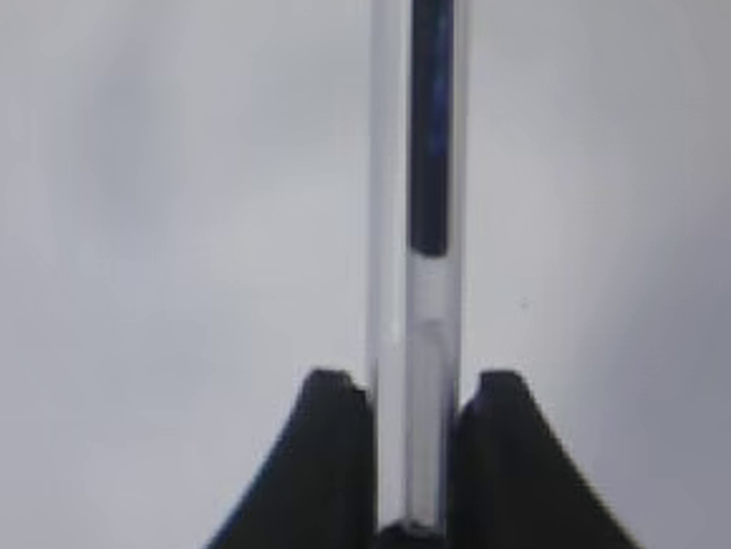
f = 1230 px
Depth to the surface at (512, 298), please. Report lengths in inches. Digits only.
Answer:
8
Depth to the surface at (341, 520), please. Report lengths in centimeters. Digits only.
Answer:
9
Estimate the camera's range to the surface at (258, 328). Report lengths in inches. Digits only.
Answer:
9
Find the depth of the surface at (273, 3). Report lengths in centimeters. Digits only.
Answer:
21
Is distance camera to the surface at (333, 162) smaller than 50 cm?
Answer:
Yep.
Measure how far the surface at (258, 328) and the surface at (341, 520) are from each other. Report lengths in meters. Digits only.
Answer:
0.13
